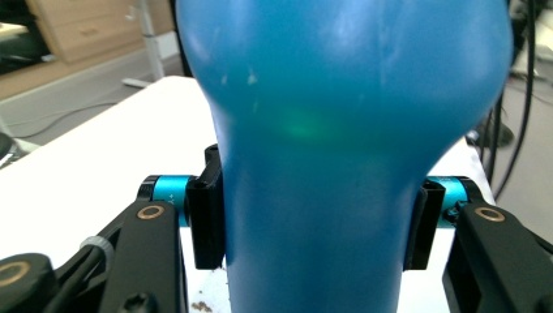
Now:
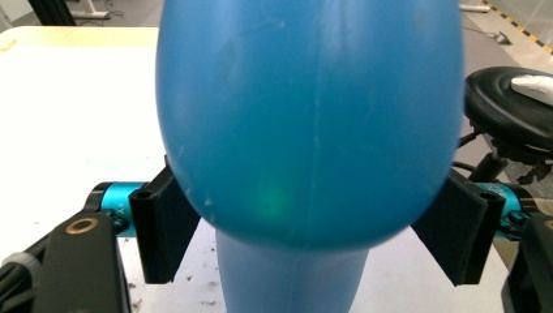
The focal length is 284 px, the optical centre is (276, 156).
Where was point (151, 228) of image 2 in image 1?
on the gripper
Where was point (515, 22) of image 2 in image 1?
out of view
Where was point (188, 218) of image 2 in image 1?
on the gripper
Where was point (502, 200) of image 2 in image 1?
on the gripper
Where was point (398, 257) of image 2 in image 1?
out of view
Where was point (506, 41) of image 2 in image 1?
out of view
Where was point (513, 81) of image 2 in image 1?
out of view
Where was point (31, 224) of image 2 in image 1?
hidden
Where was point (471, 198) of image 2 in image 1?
on the gripper
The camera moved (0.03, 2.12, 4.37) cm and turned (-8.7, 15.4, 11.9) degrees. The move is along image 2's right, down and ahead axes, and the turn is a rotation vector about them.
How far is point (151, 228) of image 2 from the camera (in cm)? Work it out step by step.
Match in image 1: it moves with the camera, so can't triangulate
Depth ≈ 7.4 cm
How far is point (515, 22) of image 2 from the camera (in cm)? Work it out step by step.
Match in image 1: out of view, so can't triangulate
Depth ≈ 281.7 cm
